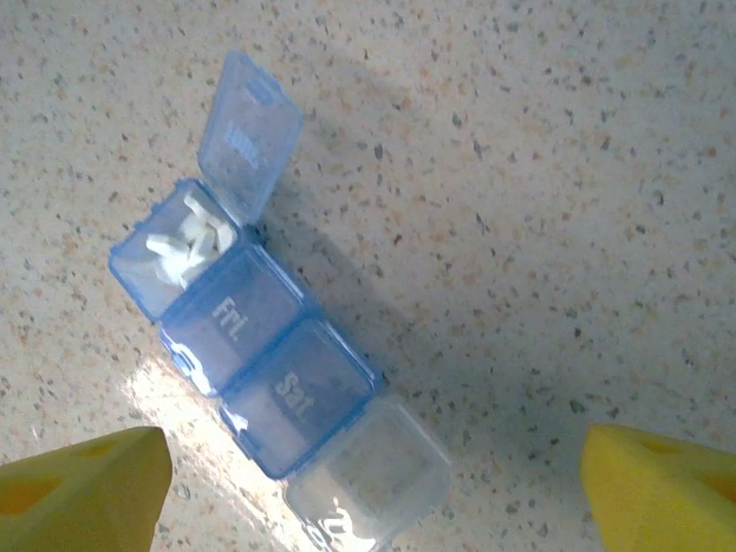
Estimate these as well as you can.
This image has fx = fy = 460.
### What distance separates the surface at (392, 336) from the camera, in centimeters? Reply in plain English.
The surface at (392, 336) appears at a camera distance of 14.3 cm.

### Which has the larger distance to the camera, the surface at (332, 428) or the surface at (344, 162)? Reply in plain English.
Given the surface at (332, 428) and the surface at (344, 162), the farther one from the lens is the surface at (344, 162).

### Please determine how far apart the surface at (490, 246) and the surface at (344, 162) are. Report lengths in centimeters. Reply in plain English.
The direct distance between the surface at (490, 246) and the surface at (344, 162) works out to 5.4 cm.

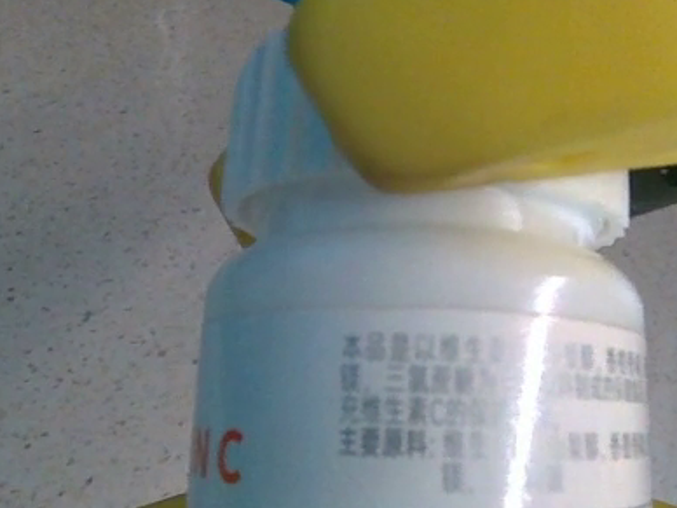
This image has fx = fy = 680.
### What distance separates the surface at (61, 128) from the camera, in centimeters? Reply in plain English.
The surface at (61, 128) appears at a camera distance of 46.4 cm.

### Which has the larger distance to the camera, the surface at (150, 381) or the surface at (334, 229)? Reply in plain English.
Given the surface at (150, 381) and the surface at (334, 229), the farther one from the lens is the surface at (150, 381).

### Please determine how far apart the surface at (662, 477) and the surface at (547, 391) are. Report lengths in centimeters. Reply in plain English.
The direct distance between the surface at (662, 477) and the surface at (547, 391) works out to 36.9 cm.

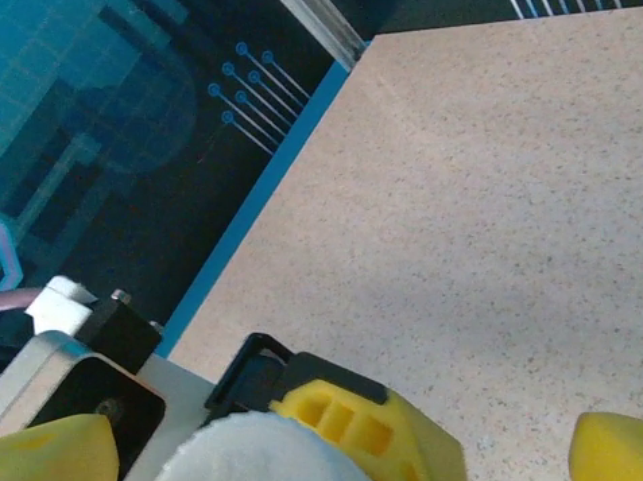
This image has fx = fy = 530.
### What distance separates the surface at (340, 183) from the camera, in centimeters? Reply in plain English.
The surface at (340, 183) appears at a camera distance of 66.3 cm.

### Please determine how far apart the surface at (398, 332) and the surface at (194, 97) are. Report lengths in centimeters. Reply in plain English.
The direct distance between the surface at (398, 332) and the surface at (194, 97) works out to 45.9 cm.

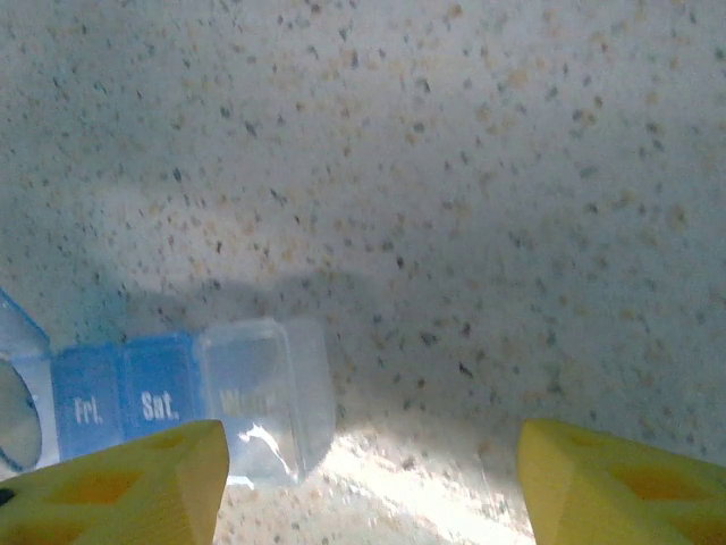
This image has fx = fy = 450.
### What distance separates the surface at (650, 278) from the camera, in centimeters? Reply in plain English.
The surface at (650, 278) appears at a camera distance of 9.6 cm.

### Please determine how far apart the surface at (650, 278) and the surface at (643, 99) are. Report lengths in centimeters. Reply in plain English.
The direct distance between the surface at (650, 278) and the surface at (643, 99) works out to 3.9 cm.

